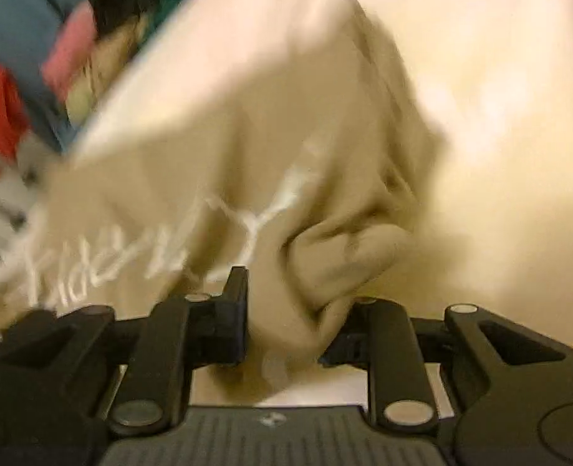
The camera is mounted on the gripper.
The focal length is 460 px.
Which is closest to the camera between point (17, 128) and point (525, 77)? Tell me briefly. For point (17, 128) versus point (525, 77), closer to the camera is point (525, 77).
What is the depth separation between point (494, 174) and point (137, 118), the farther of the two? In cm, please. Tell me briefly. The depth of point (137, 118) exceeds that of point (494, 174) by 22.0 centimeters.
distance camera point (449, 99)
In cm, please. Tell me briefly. Along the camera's viewing axis, point (449, 99) is 18.7 centimeters out.
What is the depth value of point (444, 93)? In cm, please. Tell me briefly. In camera coordinates, point (444, 93) has a depth of 18.9 centimeters.
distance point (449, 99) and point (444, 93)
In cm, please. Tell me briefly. The distance separating point (449, 99) and point (444, 93) is roughly 0.4 centimeters.
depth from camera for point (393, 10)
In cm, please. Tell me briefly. Relative to the camera, point (393, 10) sits at a depth of 22.3 centimeters.
